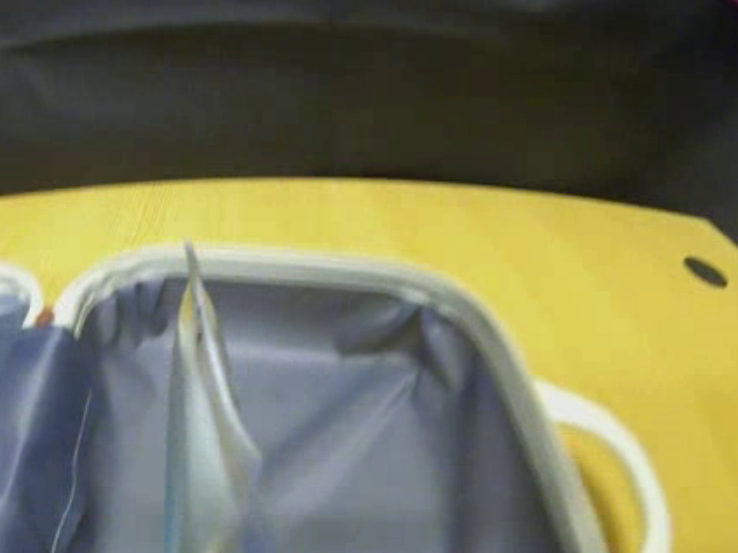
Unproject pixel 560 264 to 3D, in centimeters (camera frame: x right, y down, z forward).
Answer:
(16.9, -1.9, 46.8)

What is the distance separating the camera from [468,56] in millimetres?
478

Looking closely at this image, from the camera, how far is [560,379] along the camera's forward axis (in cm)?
33.9

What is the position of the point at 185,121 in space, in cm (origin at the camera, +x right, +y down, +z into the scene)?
(-15.4, -16.6, 46.5)

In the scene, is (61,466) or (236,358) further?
(236,358)

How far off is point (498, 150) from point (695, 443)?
36.1 centimetres

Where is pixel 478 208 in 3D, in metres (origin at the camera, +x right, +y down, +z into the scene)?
(0.108, -0.078, 0.534)

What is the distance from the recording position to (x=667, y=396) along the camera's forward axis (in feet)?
1.123

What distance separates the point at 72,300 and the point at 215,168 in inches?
11.89

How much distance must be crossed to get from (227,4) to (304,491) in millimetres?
426

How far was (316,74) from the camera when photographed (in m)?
0.465

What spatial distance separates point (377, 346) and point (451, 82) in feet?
1.072

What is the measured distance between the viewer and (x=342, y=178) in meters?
0.542

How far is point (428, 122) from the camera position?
515mm

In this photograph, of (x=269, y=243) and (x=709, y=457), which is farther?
(x=269, y=243)

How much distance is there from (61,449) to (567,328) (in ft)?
1.118

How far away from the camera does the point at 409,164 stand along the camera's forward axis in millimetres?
541

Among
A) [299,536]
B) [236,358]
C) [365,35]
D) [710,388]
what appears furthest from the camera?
[365,35]

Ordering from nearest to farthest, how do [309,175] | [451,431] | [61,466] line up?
[61,466]
[451,431]
[309,175]

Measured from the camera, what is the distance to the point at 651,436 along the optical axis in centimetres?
30.7

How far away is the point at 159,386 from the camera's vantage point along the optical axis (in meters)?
0.260

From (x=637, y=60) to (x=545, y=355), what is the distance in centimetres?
39.5
